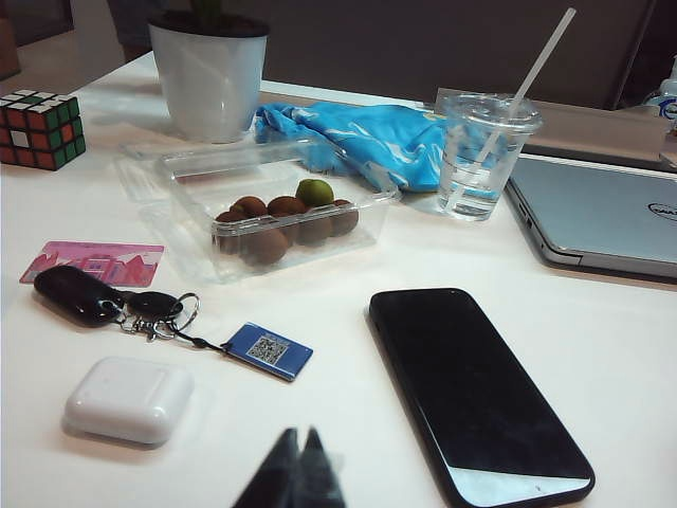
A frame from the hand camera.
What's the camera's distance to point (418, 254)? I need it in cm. About 42.5 cm
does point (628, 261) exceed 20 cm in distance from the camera Yep
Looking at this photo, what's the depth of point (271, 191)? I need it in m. About 0.496 m
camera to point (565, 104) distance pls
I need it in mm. About 772 mm
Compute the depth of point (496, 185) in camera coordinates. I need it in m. About 0.474 m
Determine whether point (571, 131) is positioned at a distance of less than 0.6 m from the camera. Nope
